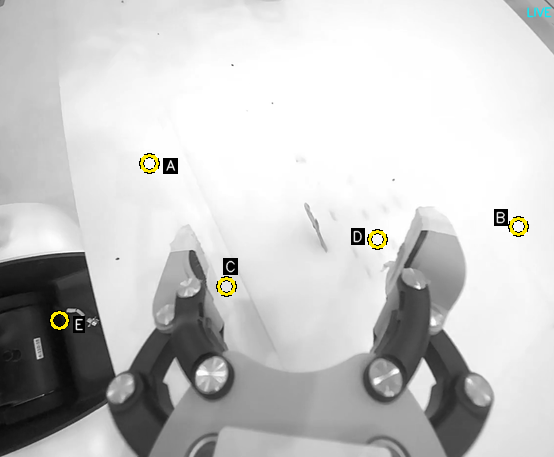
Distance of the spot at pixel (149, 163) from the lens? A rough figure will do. About 17 cm.
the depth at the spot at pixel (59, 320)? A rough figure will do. About 38 cm.
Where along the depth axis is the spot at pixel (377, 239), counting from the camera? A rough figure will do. About 16 cm.
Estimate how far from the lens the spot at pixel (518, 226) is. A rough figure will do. About 17 cm.
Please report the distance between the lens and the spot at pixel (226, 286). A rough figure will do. About 15 cm.
